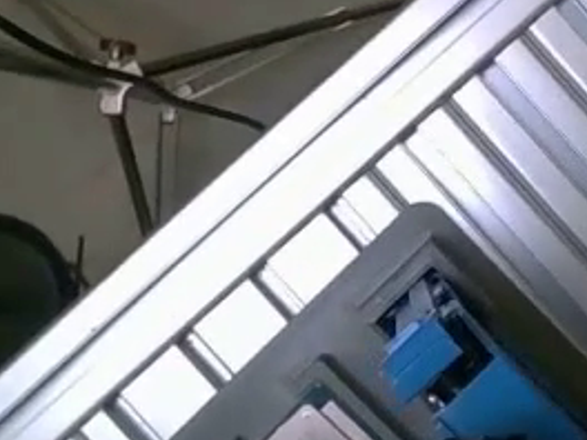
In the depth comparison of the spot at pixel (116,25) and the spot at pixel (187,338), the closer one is the spot at pixel (187,338).
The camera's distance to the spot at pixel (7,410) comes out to 0.365 metres.
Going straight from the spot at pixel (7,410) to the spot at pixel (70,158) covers 0.866 metres.
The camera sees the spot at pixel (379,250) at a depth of 0.336 metres.
